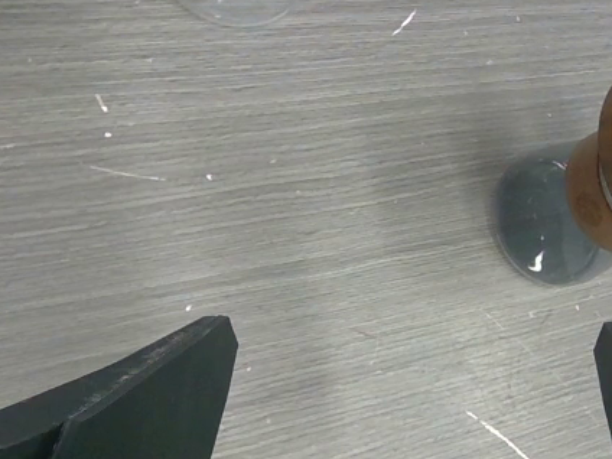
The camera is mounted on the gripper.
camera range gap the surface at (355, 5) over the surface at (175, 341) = 0.269 metres
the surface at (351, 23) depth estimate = 0.395 metres
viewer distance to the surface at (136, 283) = 0.345 metres
